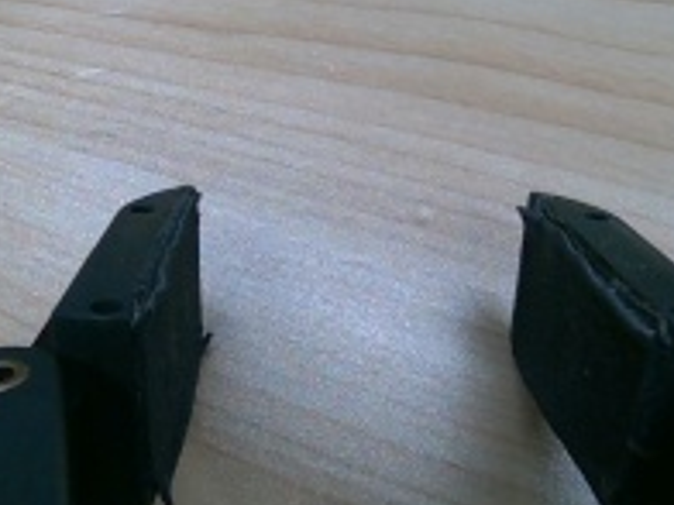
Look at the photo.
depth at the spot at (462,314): 11 cm
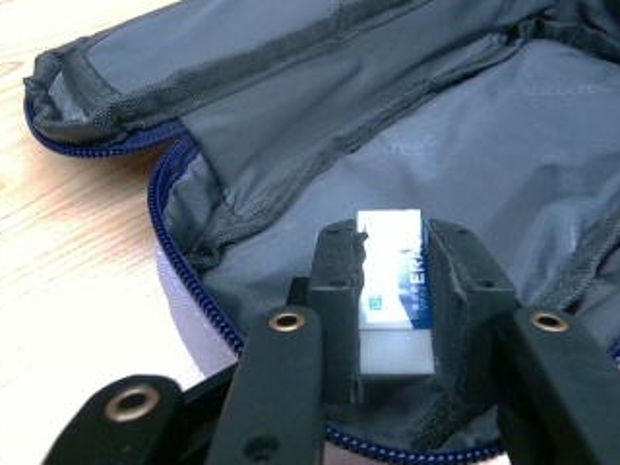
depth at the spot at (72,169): 17 cm
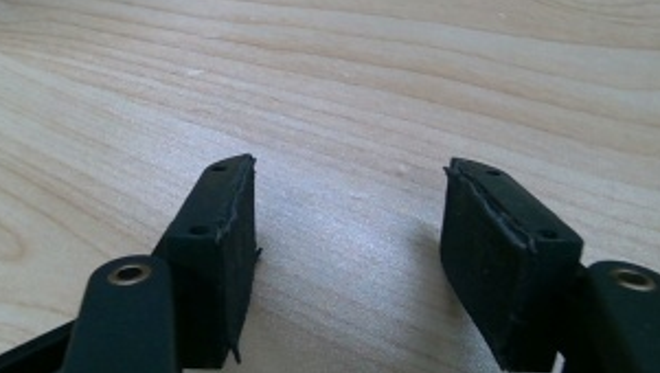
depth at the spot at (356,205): 12 cm
